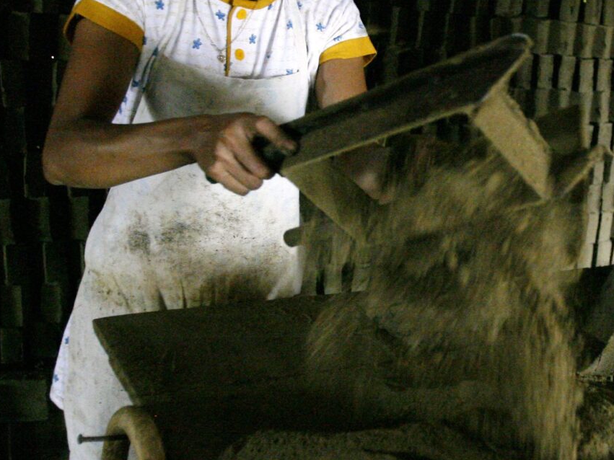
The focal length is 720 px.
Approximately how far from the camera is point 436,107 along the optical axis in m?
1.02

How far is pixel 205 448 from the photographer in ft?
3.95

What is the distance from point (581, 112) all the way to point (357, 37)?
0.92 meters

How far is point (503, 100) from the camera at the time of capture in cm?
102

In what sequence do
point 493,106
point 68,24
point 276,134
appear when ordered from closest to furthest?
point 493,106 → point 276,134 → point 68,24

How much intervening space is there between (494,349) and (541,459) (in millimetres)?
249

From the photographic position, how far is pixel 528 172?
1148 millimetres

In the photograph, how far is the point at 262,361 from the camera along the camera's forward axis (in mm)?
1530

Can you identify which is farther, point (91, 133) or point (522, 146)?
point (91, 133)

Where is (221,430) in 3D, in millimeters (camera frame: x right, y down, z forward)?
(-127, 327, 1260)

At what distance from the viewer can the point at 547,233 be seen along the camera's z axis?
1.30 metres

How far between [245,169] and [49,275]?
6.90 feet

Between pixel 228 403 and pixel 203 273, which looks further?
pixel 203 273

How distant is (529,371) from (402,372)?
285mm

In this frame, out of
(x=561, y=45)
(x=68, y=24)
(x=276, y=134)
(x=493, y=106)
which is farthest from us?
(x=561, y=45)

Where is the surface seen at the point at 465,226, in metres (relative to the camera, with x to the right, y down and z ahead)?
(0.31, -0.01, 1.35)

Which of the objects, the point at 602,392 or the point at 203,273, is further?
the point at 203,273

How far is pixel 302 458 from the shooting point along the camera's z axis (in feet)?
3.56

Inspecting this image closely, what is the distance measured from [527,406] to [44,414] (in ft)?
8.52

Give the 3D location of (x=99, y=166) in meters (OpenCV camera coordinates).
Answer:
(-0.41, -0.13, 1.61)

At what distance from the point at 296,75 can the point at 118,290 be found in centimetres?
71

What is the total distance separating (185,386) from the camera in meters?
1.42

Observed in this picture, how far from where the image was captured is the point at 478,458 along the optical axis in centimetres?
110
